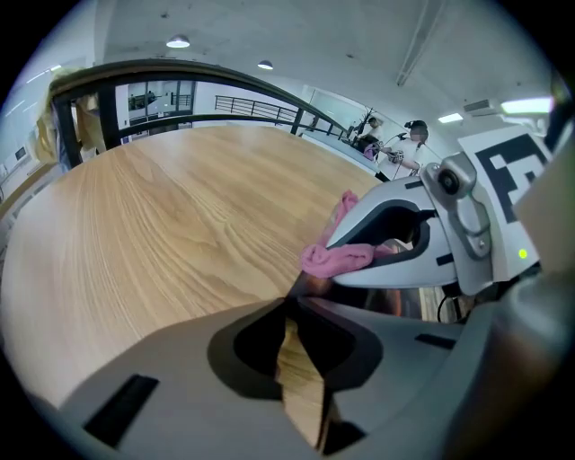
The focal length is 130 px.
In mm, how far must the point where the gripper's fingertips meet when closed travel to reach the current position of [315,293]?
30

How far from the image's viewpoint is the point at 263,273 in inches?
4.83

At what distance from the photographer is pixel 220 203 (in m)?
0.17

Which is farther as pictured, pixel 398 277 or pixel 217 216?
pixel 217 216

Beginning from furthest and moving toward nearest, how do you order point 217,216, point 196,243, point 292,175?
point 292,175
point 217,216
point 196,243

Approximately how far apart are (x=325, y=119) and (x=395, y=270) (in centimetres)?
225.5

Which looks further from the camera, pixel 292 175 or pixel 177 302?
pixel 292 175

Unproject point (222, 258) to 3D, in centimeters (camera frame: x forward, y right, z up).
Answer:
(11.9, -6.1, -2.6)

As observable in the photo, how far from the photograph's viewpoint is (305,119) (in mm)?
4065

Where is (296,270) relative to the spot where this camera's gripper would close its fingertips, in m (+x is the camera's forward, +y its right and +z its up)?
(0.025, 0.002, 0.013)

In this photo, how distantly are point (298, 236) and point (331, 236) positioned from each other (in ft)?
0.17

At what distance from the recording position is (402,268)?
0.270 feet

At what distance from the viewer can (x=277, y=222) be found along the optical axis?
0.568 ft

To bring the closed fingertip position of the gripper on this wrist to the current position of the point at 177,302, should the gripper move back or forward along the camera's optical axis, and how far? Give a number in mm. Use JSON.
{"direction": "back", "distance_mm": 28}

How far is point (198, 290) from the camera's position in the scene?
9.4cm

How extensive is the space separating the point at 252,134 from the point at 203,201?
0.47 m

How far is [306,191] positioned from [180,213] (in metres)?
0.21

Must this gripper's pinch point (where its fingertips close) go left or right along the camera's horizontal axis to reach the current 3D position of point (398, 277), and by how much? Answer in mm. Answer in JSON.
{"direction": "right", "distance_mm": 75}

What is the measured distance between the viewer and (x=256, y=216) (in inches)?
6.66

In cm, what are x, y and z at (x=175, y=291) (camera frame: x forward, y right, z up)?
(8.6, -9.1, -4.9)

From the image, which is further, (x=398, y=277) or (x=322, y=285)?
(x=322, y=285)

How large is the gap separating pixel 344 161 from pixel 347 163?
21 mm

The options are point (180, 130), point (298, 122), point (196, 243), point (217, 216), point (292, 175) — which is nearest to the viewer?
point (196, 243)

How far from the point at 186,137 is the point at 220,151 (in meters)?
0.16

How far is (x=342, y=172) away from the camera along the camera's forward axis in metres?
0.45

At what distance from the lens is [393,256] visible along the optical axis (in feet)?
0.30

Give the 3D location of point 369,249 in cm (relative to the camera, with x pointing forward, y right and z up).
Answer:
(9.8, 6.6, -1.5)
